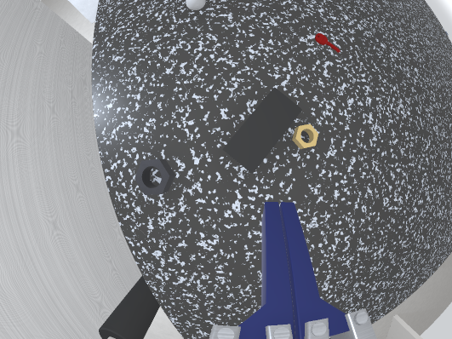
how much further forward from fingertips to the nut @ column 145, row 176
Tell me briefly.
I'd say 3.7 inches.
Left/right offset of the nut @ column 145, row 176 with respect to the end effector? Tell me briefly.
Roughly 5.1 inches left.
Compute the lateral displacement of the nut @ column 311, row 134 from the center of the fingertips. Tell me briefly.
Approximately 2.5 inches right.
